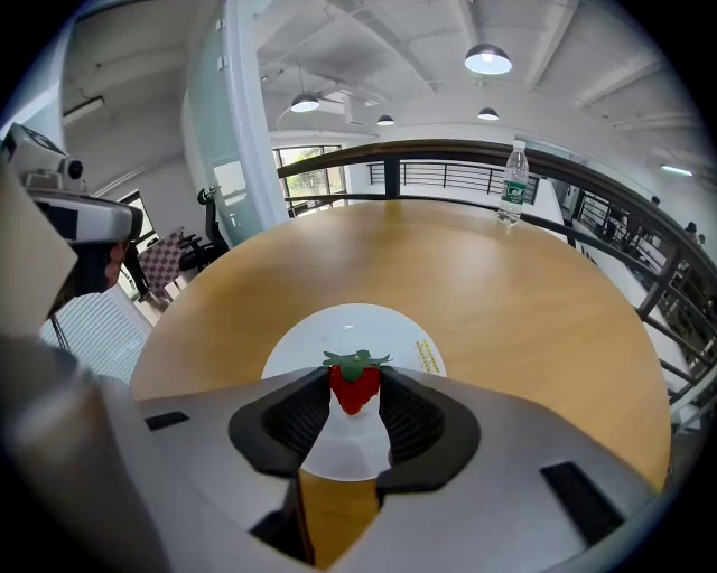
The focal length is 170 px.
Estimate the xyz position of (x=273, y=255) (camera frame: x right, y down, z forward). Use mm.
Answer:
(-187, -61, 354)

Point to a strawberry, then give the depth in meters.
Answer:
(354, 385), 0.098 meters

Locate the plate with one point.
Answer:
(335,330)

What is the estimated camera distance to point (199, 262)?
159.3 centimetres

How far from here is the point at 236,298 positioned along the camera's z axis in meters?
0.245

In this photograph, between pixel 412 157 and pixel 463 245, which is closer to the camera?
pixel 463 245

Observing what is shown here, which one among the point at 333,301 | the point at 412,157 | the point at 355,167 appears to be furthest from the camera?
the point at 355,167

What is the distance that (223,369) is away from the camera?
0.475 feet

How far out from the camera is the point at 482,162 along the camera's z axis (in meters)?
0.435

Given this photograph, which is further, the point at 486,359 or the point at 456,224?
the point at 456,224

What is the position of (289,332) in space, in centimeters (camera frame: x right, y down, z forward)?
(-7.1, 5.3, 16.7)

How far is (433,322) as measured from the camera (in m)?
0.170

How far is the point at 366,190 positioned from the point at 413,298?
685.9 cm

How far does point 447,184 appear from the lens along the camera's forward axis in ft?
15.397

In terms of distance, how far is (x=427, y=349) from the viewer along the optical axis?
140 millimetres

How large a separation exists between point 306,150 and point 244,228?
4681 mm

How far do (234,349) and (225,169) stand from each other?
1.433 m

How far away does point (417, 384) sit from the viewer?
6.8cm

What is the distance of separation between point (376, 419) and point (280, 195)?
1.232 metres
